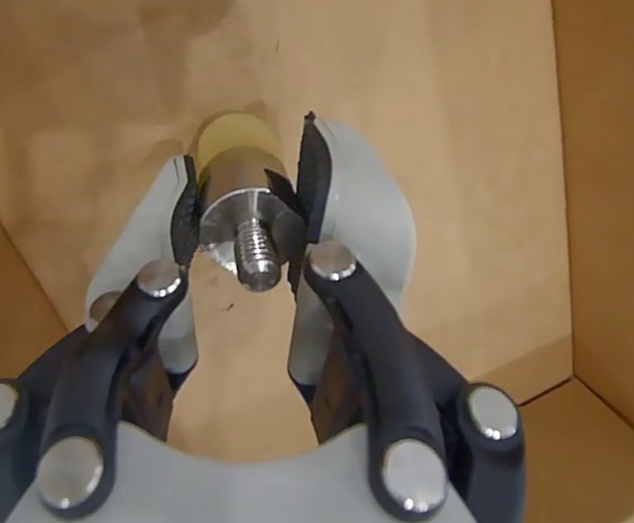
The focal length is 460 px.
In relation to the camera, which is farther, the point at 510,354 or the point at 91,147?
the point at 510,354

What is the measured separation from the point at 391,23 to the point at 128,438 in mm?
135

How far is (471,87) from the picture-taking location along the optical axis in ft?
0.53

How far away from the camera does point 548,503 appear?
230mm

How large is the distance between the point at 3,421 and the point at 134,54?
0.10 meters

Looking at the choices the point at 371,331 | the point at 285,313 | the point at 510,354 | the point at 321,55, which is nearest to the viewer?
the point at 371,331

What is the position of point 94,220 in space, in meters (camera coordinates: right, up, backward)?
(-0.073, 0.012, -0.144)

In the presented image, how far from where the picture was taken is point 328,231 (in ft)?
0.33

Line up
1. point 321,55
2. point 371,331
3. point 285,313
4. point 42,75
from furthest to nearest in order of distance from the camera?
point 285,313 > point 321,55 > point 42,75 > point 371,331

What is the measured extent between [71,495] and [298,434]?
0.17 m

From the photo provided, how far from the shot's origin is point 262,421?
21.0 centimetres

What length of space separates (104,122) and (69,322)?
7.6 cm

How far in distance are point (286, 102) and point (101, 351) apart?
0.10 meters

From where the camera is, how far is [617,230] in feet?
0.62

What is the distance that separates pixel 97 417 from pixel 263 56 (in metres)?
0.11

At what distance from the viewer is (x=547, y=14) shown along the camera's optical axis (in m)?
0.15

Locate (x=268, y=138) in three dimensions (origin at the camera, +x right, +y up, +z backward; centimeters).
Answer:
(-1.5, 3.7, -13.7)

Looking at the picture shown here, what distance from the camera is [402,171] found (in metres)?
0.17

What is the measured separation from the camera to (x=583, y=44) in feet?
0.50

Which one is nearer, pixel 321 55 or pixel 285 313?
pixel 321 55

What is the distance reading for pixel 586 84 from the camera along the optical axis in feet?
0.53

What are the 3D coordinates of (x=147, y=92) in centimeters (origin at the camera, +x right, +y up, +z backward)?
(-5.2, 5.0, -12.8)
